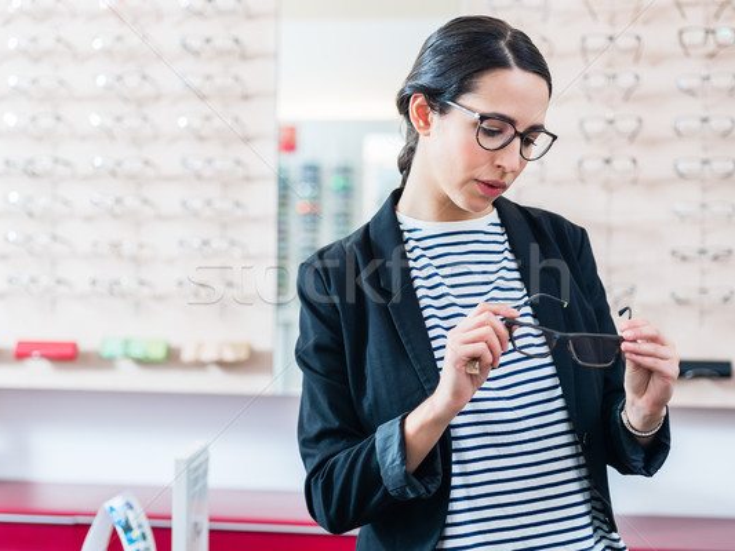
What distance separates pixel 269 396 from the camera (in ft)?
6.38

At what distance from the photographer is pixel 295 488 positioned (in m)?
1.99

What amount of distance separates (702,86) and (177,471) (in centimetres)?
153

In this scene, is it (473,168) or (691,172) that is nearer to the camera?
(473,168)

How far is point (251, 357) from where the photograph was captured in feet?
6.29

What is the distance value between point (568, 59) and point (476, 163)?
107 cm

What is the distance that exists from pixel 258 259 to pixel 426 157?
1005mm

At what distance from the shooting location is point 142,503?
1853mm

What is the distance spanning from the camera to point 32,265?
199 cm

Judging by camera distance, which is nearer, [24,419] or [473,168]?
[473,168]

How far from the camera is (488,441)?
87cm

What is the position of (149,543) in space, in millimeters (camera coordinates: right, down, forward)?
(-388, 478, 1272)

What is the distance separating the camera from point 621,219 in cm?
181

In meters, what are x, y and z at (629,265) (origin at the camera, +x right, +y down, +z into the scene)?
(0.67, -0.03, 1.80)

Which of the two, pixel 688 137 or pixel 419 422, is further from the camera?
pixel 688 137

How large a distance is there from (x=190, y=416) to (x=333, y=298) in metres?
1.24

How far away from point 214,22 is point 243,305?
765 millimetres

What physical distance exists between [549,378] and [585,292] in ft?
0.48

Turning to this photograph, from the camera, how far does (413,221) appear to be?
1.00 meters

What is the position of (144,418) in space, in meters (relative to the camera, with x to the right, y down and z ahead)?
(-0.64, 0.41, 2.03)

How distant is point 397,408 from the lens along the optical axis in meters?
0.88
